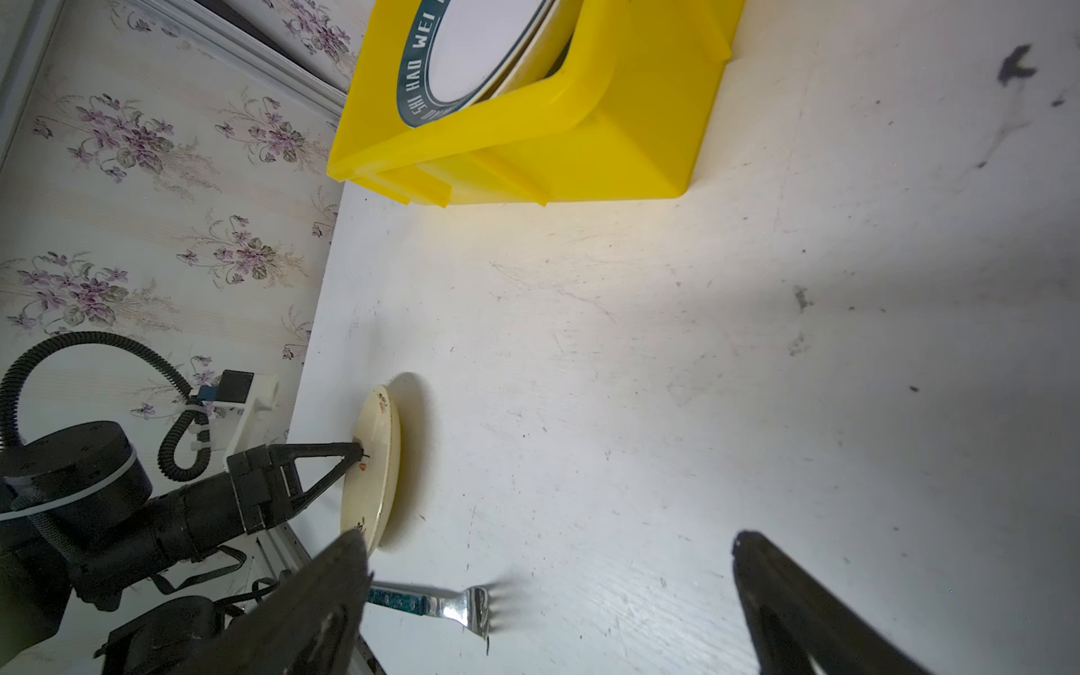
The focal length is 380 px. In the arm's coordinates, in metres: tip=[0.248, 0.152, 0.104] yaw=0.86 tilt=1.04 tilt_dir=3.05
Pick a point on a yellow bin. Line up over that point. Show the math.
Yellow bin: pixel (594, 134)
Where the gripper would land: (704, 514)
Gap right in the picture ≈ 0.003 m
Gap up in the picture ≈ 0.138 m
Picture right, in the arm's axes = (cos(yaw), sin(yaw)) = (cos(0.86), sin(0.86)) = (0.652, 0.758)
Picture up, in the arm's axes = (-sin(yaw), cos(yaw)) = (-0.758, 0.652)
Move = gap right * picture right + gap up * picture up = 0.003 * (0.652, 0.758) + 0.138 * (-0.758, 0.652) = (-0.103, 0.092) m
New position = tip + move = (0.248, 0.152) + (-0.103, 0.092) = (0.145, 0.244) m
Length of the move = sqrt((-0.103)^2 + 0.092^2) = 0.138 m
Lined up before moving (within 0.02 m)? 0.138 >= 0.02, so no
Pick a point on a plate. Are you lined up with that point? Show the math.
Plate: pixel (373, 474)
Where the gripper would land: (704, 514)
Gap right in the picture ≈ -0.334 m
Gap up in the picture ≈ 0.012 m
Picture right, in the arm's axes = (cos(yaw), sin(yaw)) = (cos(0.86), sin(0.86)) = (0.652, 0.758)
Picture up, in the arm's axes = (-sin(yaw), cos(yaw)) = (-0.758, 0.652)
Move = gap right * picture right + gap up * picture up = -0.334 * (0.652, 0.758) + 0.012 * (-0.758, 0.652) = (-0.227, -0.245) m
New position = tip + move = (0.248, 0.152) + (-0.227, -0.245) = (0.021, -0.093) m
Length of the move = sqrt((-0.227)^2 + (-0.245)^2) = 0.334 m
Lined up (within 0.02 m)? 0.334 >= 0.02, so no
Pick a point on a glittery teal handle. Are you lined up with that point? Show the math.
Glittery teal handle: pixel (406, 603)
Where the gripper would land: (704, 514)
Gap right in the picture ≈ -0.233 m
Gap up in the picture ≈ -0.073 m
Picture right, in the arm's axes = (cos(yaw), sin(yaw)) = (cos(0.86), sin(0.86)) = (0.652, 0.758)
Picture up, in the arm's axes = (-sin(yaw), cos(yaw)) = (-0.758, 0.652)
Move = gap right * picture right + gap up * picture up = -0.233 * (0.652, 0.758) + (-0.073) * (-0.758, 0.652) = (-0.097, -0.224) m
New position = tip + move = (0.248, 0.152) + (-0.097, -0.224) = (0.151, -0.072) m
Length of the move = sqrt((-0.097)^2 + (-0.224)^2) = 0.244 m
Lined up (within 0.02 m)? 0.244 >= 0.02, so no
